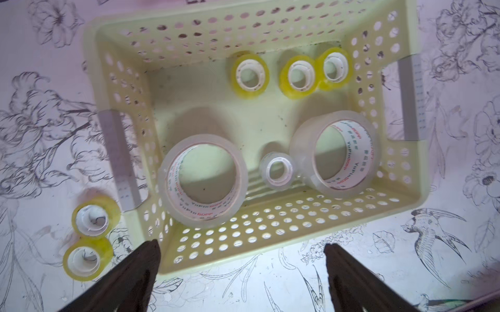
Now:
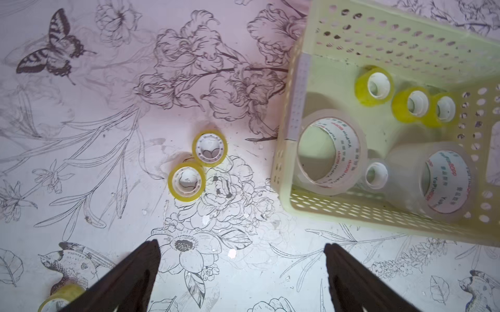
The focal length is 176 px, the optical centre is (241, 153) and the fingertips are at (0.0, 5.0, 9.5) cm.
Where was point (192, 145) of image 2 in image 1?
[72, 225]
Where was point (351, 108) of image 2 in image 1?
[233, 109]
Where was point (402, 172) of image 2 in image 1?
[303, 157]
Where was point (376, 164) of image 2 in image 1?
[276, 159]
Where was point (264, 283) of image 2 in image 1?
[209, 308]
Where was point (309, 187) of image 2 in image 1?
[196, 225]
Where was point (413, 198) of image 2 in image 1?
[316, 184]
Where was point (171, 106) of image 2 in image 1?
[40, 192]
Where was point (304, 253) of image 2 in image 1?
[238, 267]
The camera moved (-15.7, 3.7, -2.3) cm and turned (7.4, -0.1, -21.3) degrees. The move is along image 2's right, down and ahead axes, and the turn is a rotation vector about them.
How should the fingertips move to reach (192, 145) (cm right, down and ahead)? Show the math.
Same point in image 1: (72, 225)
Lens distortion: small
With the camera's turn undone = (72, 225) rotated by (-7.4, 0.1, 21.3) degrees = (47, 182)
Shift in x = 47 − 192 = -145 px
Pixels from centre = 47 − 241 = -194 px
Depth = (focal length × move right − pixels from centre × move ahead) ÷ shift = (176 × (-15.7) − (-194) × (-2.3)) ÷ (-145) = (-2763.2 − 446.2) ÷ (-145) = -3209.4 ÷ (-145) = 22.1 cm
Right of the camera = (x − centre x) × depth ÷ focal length = (192 − 241) × 22.1 ÷ 176 = -6.2 cm
Down from the camera = (y − centre y) × depth ÷ focal length = (145 − 153) × 22.1 ÷ 176 = -1.0 cm
Offset = (right, down, depth) − fingertips = (-6.2, -1.0, 22.1) − (0.0, 5.0, 9.5) = (-6.2, -6.0, 12.6) cm
Between the fingers? no
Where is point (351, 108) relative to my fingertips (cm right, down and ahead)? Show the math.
Same point in image 1: (233, 109)
Lens distortion: small
With the camera's turn undone = (233, 109) rotated by (-7.4, 0.1, 21.3) degrees = (246, 132)
Shift in x = 246 − 351 = -105 px
Pixels from centre = 246 − 241 = 5 px
Depth = (focal length × move right − pixels from centre × move ahead) ÷ shift = (176 × (-15.7) − 5 × (-2.3)) ÷ (-105) = (-2763.2 − (-11.5)) ÷ (-105) = -2751.7 ÷ (-105) = 26.2 cm
Right of the camera ≈ 16.5 cm
Down from the camera ≈ -6.3 cm
Offset = (right, down, depth) − fingertips = (16.5, -6.3, 26.2) − (0.0, 5.0, 9.5) = (16.5, -11.3, 16.7) cm
Between the fingers? no
